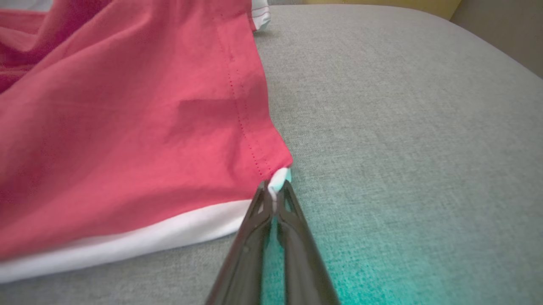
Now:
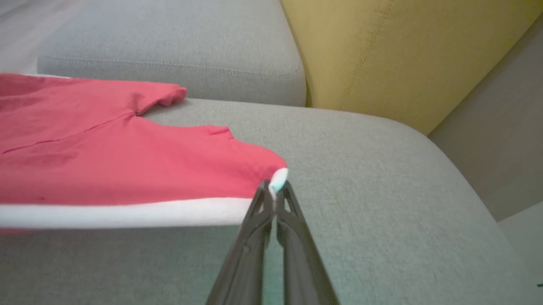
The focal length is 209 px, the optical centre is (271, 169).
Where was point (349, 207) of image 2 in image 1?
[370, 40]
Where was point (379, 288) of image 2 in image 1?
[416, 84]
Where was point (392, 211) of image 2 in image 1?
[414, 42]
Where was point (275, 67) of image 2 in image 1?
out of view
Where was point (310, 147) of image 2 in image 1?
[319, 12]
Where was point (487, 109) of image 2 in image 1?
out of view
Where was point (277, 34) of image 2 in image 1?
out of view
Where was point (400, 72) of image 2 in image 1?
out of view
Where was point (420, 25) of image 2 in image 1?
out of view
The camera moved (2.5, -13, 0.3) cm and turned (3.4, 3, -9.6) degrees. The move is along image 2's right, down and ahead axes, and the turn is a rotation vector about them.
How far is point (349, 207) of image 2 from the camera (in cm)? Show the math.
Same point in image 1: (370, 40)
Lens distortion: small
Without the rotation = (370, 40) rotated by (-3.4, -3, 9.6) degrees = (372, 76)
Disparity in y = 76 - 207 = -131 px
Pixels from centre = 76 - 169 = -93 px
Depth = (focal length * move down - pixels from centre * move ahead) / disparity = (209 * (-13) - (-93) * 0.3) / (-131) = (-2717 - (-27.9)) / (-131) = -2689.1 / (-131) = 20.5 cm
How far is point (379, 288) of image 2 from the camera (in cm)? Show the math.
Same point in image 1: (416, 84)
Lens distortion: small
Without the rotation = (416, 84) rotated by (-3.4, -3, 9.6) degrees = (408, 124)
Disparity in y = 124 - 288 = -164 px
Pixels from centre = 124 - 169 = -45 px
Depth = (focal length * move down - pixels from centre * move ahead) / disparity = (209 * (-13) - (-45) * 0.3) / (-164) = (-2717 - (-13.5)) / (-164) = -2703.5 / (-164) = 16.5 cm
